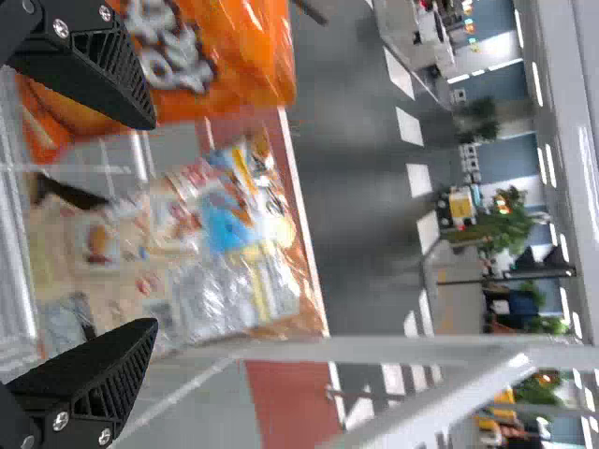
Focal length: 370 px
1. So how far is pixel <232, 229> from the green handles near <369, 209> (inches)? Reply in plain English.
I can't spot any green handles.
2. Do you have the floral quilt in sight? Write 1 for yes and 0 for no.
0
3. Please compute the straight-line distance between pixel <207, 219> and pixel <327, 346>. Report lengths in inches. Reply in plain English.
I get 5.2 in.
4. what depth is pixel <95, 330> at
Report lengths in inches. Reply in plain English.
Its depth is about 9.6 in.
